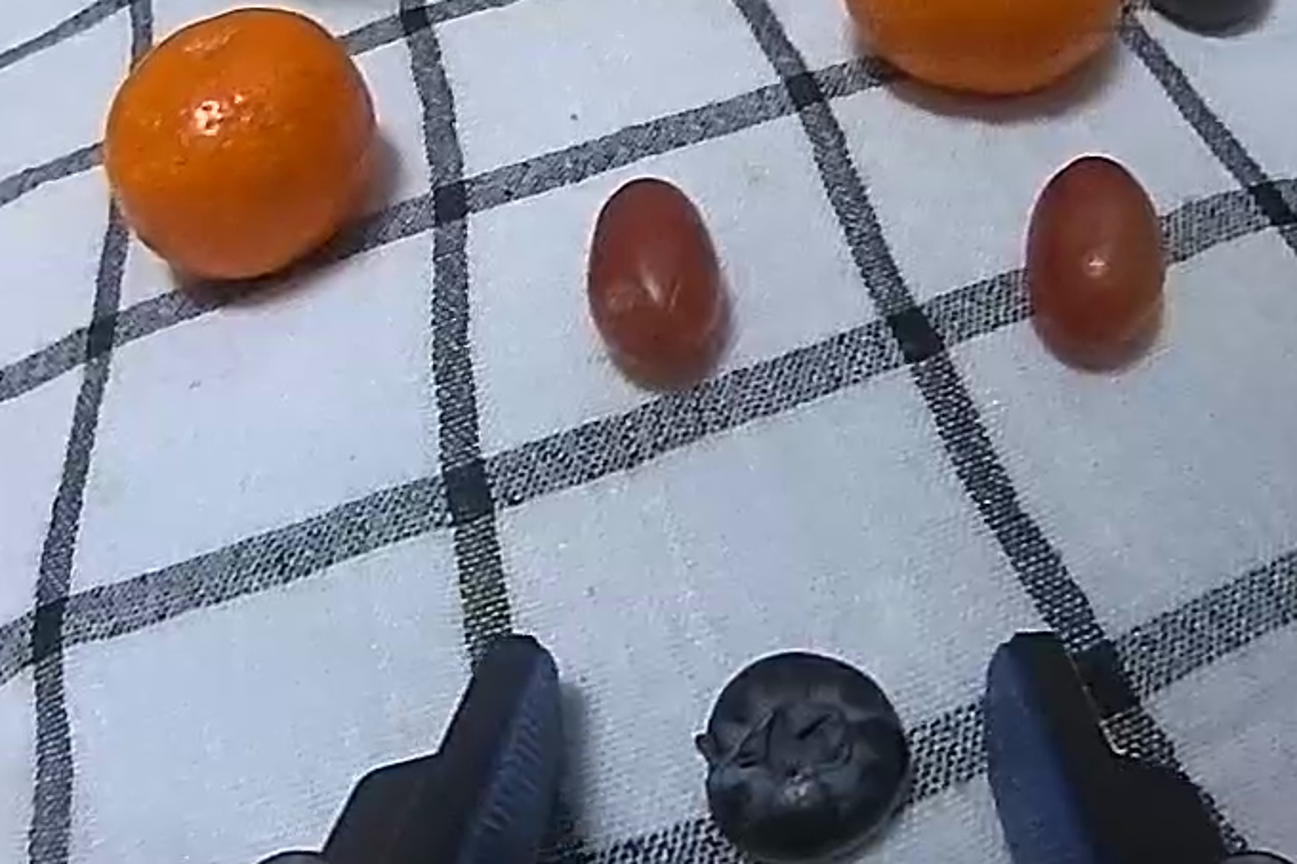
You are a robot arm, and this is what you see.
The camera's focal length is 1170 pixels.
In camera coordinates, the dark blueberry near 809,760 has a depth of 4 inches.
